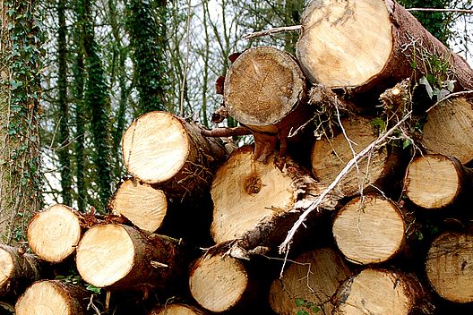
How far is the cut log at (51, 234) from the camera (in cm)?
413.3
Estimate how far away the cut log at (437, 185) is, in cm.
380.3
